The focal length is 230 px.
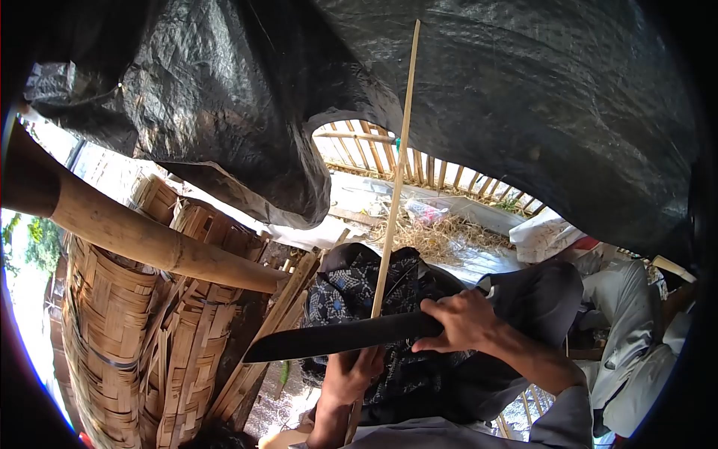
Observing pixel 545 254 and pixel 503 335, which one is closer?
pixel 503 335

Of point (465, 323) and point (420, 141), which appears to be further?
point (420, 141)

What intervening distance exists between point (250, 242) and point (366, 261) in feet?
1.41

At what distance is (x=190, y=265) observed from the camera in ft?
1.18

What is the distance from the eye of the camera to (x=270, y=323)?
2.114ft

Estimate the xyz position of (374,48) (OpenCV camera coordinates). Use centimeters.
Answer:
(5.3, -43.6, 48.5)

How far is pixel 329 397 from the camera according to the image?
212mm

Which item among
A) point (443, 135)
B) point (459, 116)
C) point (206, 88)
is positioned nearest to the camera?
point (206, 88)

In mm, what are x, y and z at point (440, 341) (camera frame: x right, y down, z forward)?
(114, 168, 256)

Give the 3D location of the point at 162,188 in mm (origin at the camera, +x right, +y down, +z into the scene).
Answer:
(-760, -105, 665)

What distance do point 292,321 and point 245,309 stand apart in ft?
0.77

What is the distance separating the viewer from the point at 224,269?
456 millimetres

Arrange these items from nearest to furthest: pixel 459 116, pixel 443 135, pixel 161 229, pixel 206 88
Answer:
pixel 161 229 < pixel 206 88 < pixel 459 116 < pixel 443 135

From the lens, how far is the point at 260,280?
22.49 inches

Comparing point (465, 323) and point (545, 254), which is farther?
point (545, 254)

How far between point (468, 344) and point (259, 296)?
0.71m

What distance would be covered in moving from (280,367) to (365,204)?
1.05 meters

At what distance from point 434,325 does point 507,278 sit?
0.31m

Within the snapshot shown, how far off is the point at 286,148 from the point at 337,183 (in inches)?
35.17

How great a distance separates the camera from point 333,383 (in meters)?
0.22

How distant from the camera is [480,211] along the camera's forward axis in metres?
1.15

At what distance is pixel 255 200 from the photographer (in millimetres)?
1212

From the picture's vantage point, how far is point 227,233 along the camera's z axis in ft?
1.85
